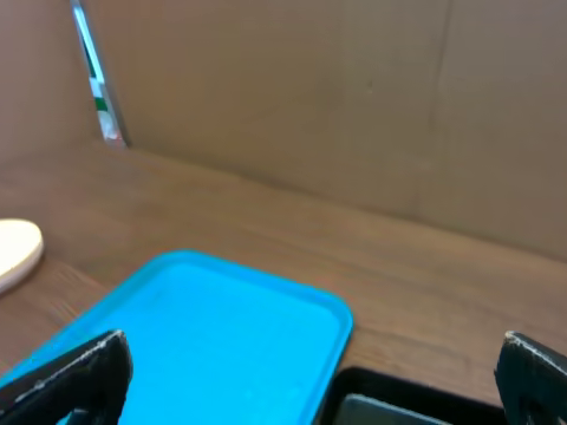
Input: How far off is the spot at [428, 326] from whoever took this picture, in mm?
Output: approx. 465 millimetres
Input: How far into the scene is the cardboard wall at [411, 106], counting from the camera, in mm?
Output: approx. 585 millimetres
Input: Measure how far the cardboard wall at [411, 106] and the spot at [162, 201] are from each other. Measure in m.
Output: approx. 0.492 metres
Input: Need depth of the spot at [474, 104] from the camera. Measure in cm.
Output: approx. 53.5 centimetres
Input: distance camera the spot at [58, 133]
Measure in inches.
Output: approx. 39.4 inches
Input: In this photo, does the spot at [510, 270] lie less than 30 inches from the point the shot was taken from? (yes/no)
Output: yes
